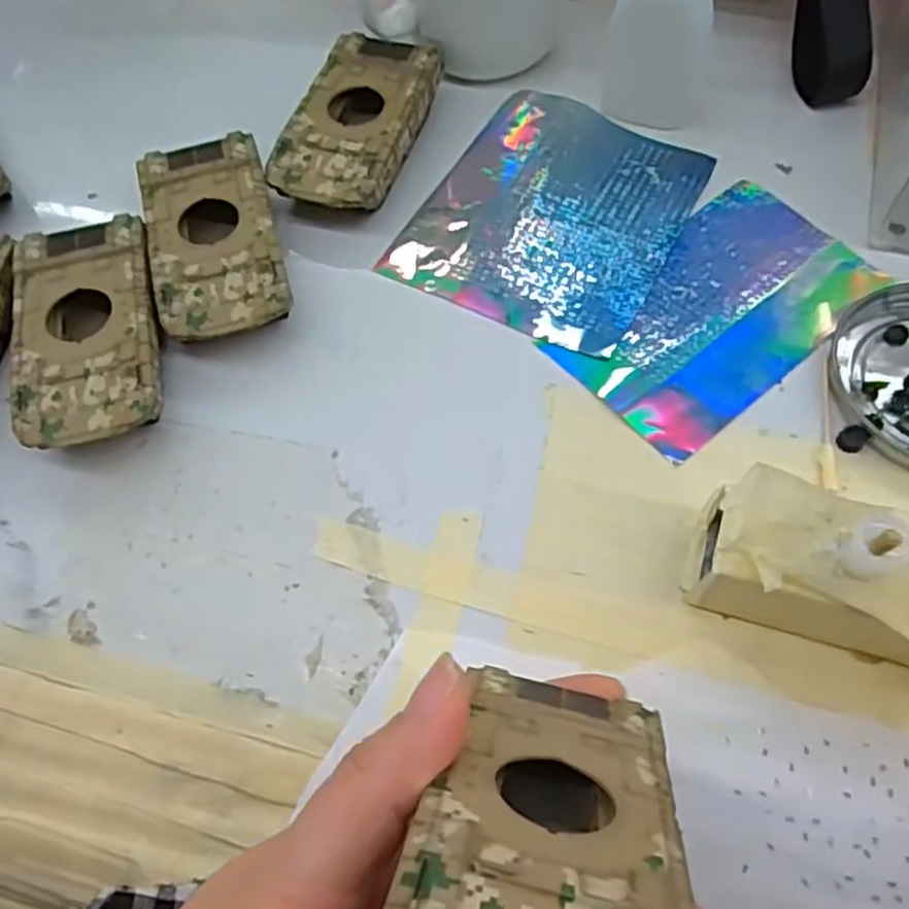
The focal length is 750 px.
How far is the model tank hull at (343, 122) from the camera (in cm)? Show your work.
Edges: (399, 42), (313, 204)
Actual size ≈ 8.1 cm
Size in pixels = √((399 - 313)² + (204 - 42)²) = 183 px
Depth = focal length × actual size / size in pixels = 750 × 8.1 / 183 = 33.2 cm
